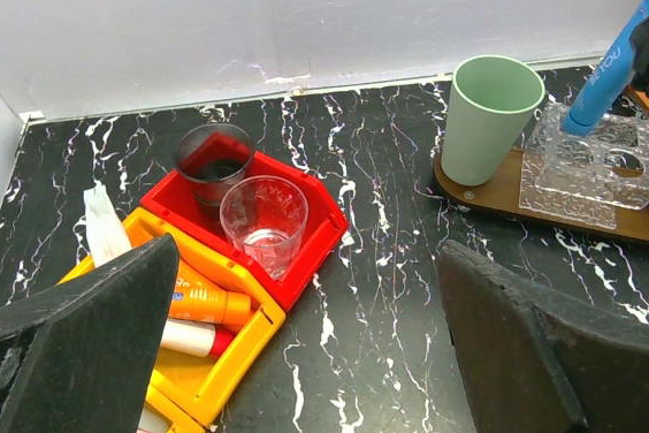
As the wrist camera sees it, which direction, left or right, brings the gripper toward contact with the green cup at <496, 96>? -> right
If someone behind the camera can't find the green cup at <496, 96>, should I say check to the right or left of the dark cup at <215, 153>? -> right
